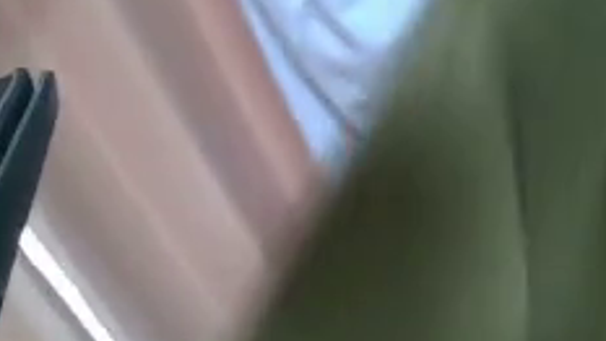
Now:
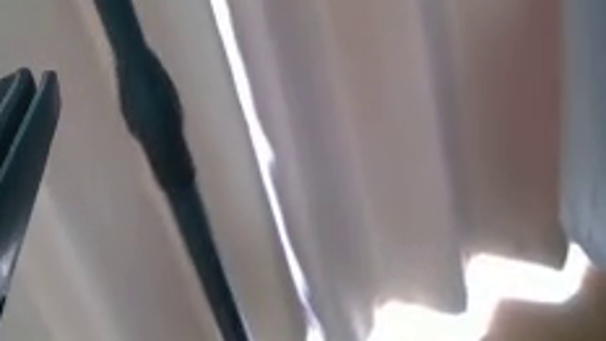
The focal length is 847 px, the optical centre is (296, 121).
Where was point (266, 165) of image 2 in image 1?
[86, 324]
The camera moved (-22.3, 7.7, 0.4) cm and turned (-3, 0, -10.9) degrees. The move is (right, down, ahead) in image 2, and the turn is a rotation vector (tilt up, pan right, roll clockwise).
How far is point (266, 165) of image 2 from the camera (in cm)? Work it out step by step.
Match in image 1: (86, 324)
Lens distortion: small
Corrected for the turn = (86, 324) rotated by (3, 0, 10.9) degrees = (58, 235)
Parallax in x = 58 - 266 = -208 px
Pixels from centre = 58 - 296 = -238 px
Depth = (focal length × move right - pixels from centre × move ahead) / parallax = (847 × (-22.3) - (-238) × 0.4) / (-208) = (-18888.1 - (-95.2)) / (-208) = -18792.9 / (-208) = 90.4 cm
